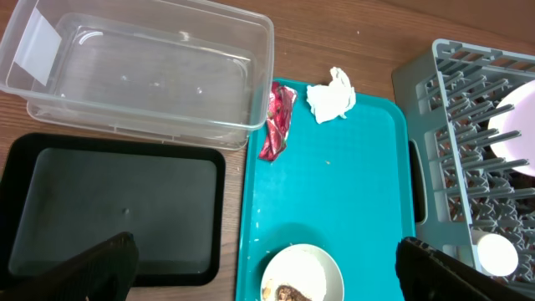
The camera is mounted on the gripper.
Query: the fingertips are the origin. camera axes are x right, y down, z forward. where is the crinkled red wrapper, in centimetres?
Result: (2.6, -12.8, 36.7)
